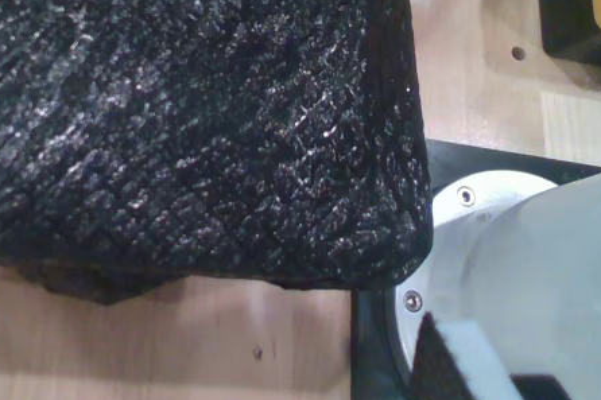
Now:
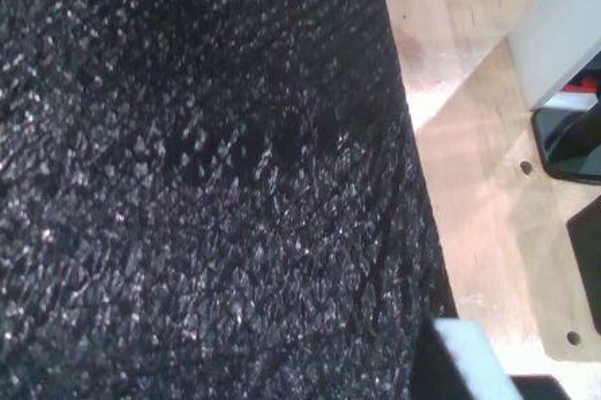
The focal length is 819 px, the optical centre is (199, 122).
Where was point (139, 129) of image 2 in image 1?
out of view
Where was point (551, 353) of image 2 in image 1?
[492, 64]
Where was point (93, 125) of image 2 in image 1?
out of view
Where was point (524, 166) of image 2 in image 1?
out of view
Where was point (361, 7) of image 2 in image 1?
out of view
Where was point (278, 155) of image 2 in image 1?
out of view
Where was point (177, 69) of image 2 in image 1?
out of view
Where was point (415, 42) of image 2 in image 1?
out of view
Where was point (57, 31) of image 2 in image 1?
out of view
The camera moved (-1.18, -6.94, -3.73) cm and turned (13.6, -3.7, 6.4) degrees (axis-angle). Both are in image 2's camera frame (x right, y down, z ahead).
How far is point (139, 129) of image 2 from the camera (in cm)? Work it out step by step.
In image 1: out of view, so can't triangulate
Depth ≈ 33.9 cm
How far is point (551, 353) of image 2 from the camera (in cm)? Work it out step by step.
In image 1: (492, 64)
Lens distortion: small
With the camera's turn undone = (492, 64) rotated by (-13.6, 3.7, -6.4) degrees = (558, 224)
Shift in y = 224 - 353 = -129 px
Pixels from centre = 224 - 122 = 102 px
Depth = (focal length · move down - pixels from centre · move ahead) / shift = (819 · (-6.94) - 102 · (-3.73)) / (-129) = (-5683.86 - (-380.46)) / (-129) = -5303.4 / (-129) = 41.1 cm
